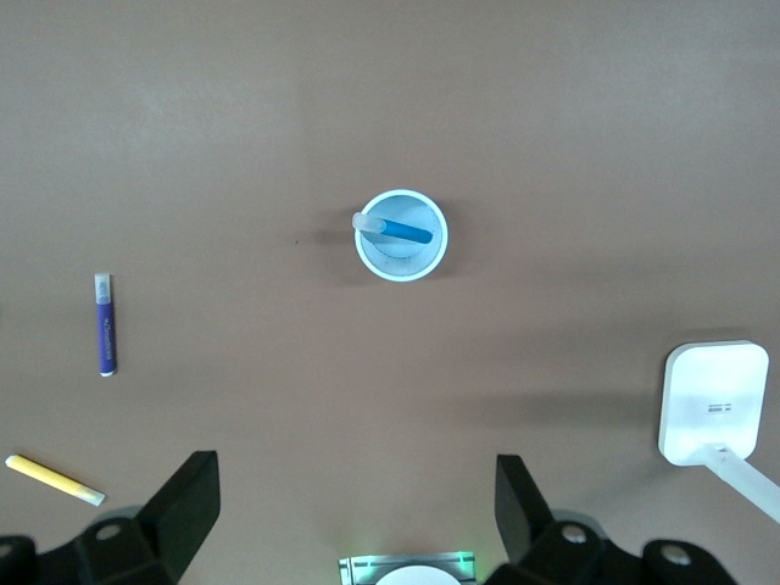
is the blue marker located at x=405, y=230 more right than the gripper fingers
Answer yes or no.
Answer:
Yes.
